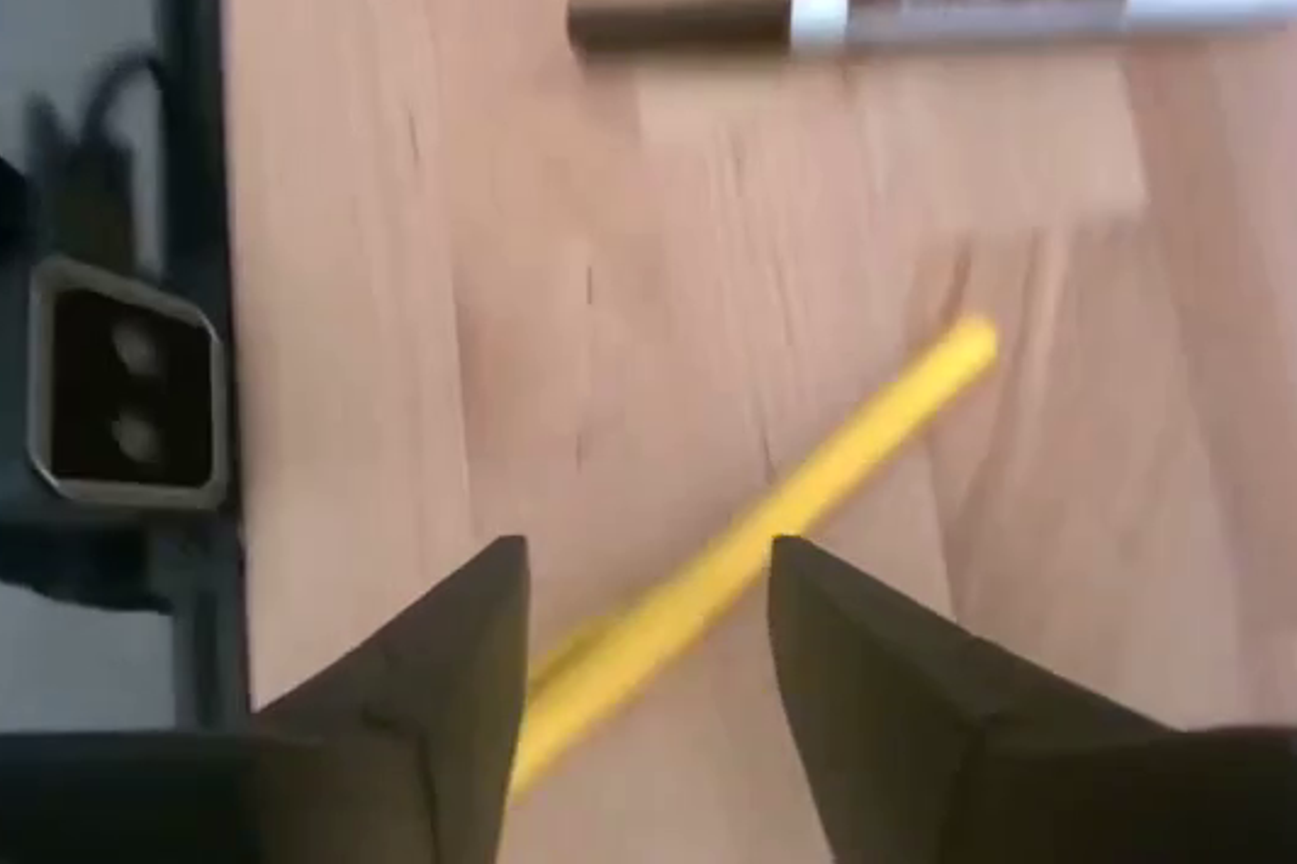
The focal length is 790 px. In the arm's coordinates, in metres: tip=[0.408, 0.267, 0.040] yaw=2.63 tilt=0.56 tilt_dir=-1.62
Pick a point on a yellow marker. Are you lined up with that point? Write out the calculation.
Yellow marker: at (599, 670)
Where the gripper would land: (695, 563)
Offset right in the image ~ -0.017 m
Offset up in the image ~ -0.020 m
Image right, in the arm's axes = (cos(yaw), sin(yaw)) = (cos(2.63), sin(2.63)) = (-0.872, 0.490)
Image up, in the arm's axes = (-sin(yaw), cos(yaw)) = (-0.490, -0.872)
Move = offset right * image right + offset up * image up = -0.017 * (-0.872, 0.490) + (-0.020) * (-0.490, -0.872) = (0.025, 0.009) m
Goal = tip + move = (0.408, 0.267) + (0.025, 0.009) = (0.433, 0.276) m
Length of the move = sqrt(0.025**2 + 0.009**2) = 0.027 m
Lined up (within 0.02 m)? 0.027 >= 0.02, so no
